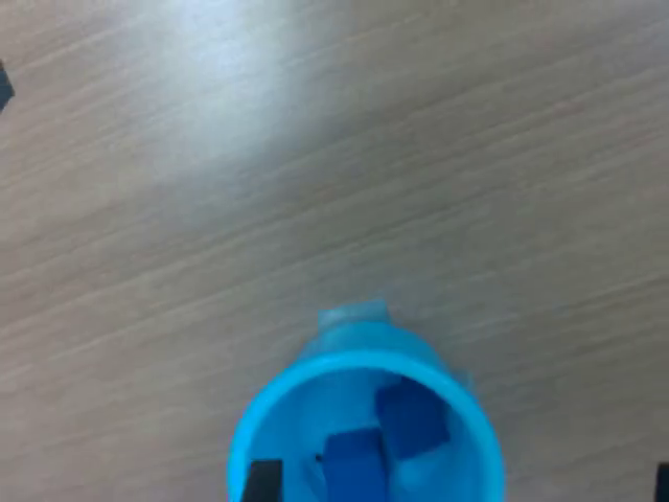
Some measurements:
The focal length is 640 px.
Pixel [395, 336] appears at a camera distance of 275 millimeters.
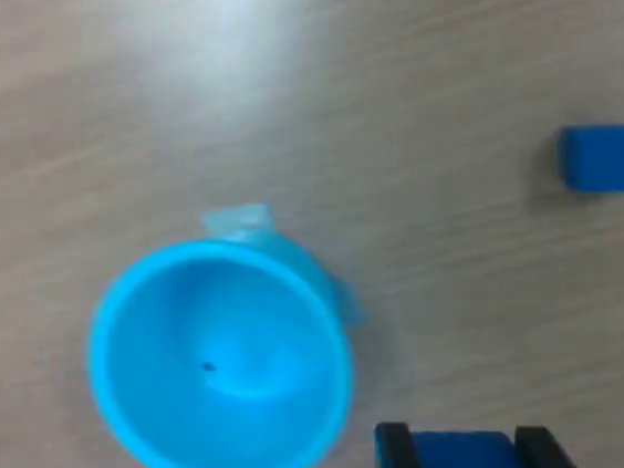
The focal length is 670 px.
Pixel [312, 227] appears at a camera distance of 319 millimeters.
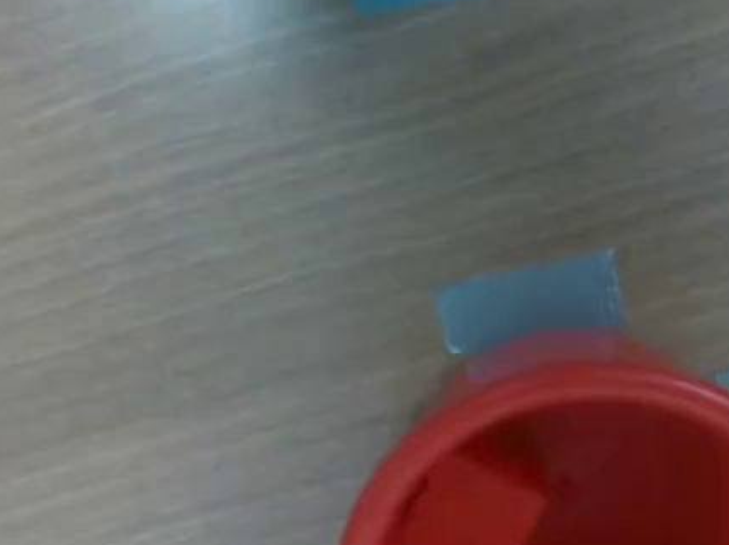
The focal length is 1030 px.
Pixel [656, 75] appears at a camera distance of 237 millimeters.
